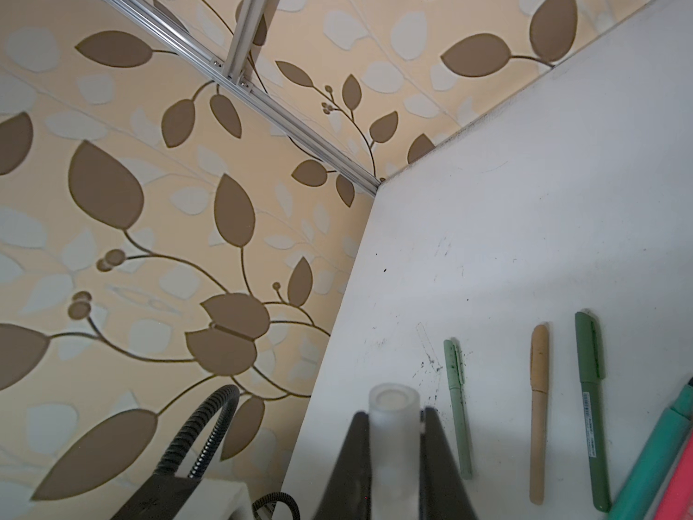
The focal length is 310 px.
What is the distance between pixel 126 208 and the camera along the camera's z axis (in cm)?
61.2

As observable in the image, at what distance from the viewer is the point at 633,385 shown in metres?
0.213

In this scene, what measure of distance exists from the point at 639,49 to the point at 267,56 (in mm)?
638

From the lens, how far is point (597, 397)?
22.8cm

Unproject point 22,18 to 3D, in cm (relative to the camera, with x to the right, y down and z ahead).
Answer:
(-52.2, -36.9, 58.4)

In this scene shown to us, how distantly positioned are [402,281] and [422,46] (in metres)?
0.384

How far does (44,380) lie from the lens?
0.531 m

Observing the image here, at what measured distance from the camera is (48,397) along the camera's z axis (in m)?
0.530

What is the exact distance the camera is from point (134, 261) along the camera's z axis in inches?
23.86

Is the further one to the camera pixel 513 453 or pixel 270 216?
pixel 270 216

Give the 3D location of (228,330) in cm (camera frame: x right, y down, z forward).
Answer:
(-22.8, 13.0, 66.1)

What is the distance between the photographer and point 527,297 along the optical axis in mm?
321

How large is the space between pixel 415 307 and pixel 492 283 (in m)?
0.137

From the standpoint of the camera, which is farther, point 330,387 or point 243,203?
point 243,203

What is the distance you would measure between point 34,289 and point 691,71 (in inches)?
34.93

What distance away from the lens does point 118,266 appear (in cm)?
59.4

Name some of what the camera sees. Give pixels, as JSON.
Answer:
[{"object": "short clear plastic cap", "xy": [393, 414]}]

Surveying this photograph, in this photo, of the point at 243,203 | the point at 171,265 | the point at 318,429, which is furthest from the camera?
the point at 243,203
